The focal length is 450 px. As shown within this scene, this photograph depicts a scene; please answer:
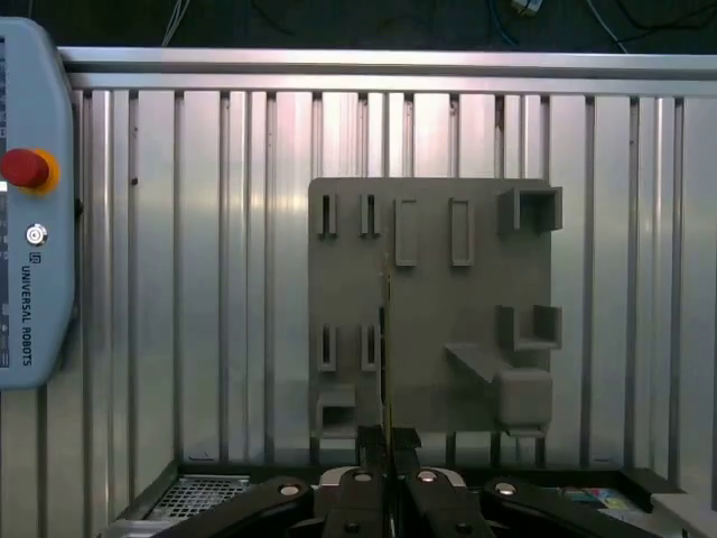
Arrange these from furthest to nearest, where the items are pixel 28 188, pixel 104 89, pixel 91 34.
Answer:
pixel 91 34 → pixel 104 89 → pixel 28 188

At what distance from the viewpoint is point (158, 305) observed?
1.253 feet

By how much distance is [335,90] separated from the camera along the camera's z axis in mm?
385

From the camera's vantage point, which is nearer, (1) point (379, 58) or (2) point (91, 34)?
(1) point (379, 58)

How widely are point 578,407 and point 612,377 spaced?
4.0 cm

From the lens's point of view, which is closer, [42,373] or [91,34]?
[42,373]

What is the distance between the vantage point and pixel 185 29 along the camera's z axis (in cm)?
119.3

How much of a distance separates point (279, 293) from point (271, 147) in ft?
0.42

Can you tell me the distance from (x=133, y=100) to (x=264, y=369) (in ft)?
0.86

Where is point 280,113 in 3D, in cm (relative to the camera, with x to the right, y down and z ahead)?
(-6.6, -14.0, 38.3)

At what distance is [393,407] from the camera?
38.0cm

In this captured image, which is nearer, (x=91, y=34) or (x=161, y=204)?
(x=161, y=204)

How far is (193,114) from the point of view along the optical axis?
1.253 feet

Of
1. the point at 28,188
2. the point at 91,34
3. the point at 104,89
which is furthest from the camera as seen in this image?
the point at 91,34

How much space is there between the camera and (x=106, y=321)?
38.2 cm

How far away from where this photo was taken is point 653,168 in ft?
1.27

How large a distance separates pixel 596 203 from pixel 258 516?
1.277 feet

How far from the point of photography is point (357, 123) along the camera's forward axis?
38.5cm

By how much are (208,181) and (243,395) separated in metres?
0.19

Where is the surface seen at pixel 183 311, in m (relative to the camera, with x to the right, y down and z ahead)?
(-0.150, 0.031, 0.382)

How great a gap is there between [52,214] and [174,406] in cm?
18.5

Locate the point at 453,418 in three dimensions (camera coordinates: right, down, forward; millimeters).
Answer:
(83, 123, 380)

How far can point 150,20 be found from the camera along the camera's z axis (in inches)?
47.07
